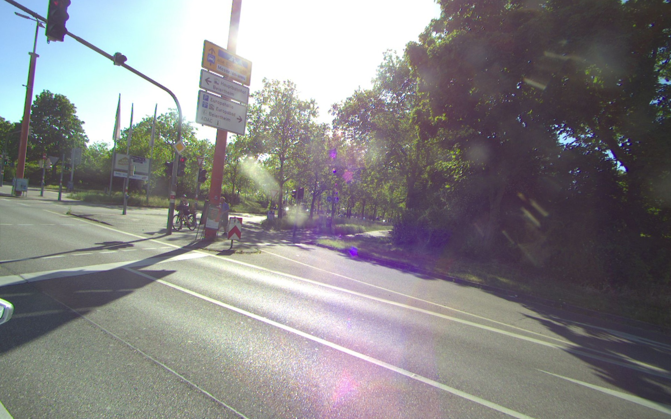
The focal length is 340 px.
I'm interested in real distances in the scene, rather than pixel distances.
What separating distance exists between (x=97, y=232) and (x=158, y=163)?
1212 inches

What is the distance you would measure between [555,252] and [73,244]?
1486 centimetres

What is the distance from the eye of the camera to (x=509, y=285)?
35.2 ft

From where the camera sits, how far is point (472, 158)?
12371 mm

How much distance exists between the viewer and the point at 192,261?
339 inches

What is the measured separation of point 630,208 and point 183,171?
57.5ft

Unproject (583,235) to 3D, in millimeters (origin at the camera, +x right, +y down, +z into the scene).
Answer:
(8748, 557, 12233)

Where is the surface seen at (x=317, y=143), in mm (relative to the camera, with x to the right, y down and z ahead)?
(-1843, -6973, 33222)

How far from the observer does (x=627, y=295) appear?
10.2 metres

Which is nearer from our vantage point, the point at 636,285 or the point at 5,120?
the point at 636,285

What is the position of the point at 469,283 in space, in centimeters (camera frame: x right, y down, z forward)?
(423, 198, 1096)

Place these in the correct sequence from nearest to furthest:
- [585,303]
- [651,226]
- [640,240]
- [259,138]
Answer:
[585,303] < [640,240] < [651,226] < [259,138]

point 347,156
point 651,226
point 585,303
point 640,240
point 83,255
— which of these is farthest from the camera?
point 347,156

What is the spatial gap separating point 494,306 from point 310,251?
8.19 m

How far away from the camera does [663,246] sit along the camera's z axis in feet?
40.0

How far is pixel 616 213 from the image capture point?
593 inches

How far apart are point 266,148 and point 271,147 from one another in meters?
0.72

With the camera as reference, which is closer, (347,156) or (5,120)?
(347,156)

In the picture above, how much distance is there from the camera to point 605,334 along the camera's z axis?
6.81m

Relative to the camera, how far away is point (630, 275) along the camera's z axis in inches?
415

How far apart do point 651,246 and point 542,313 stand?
703cm

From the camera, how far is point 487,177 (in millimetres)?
12680

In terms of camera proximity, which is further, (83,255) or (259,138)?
(259,138)
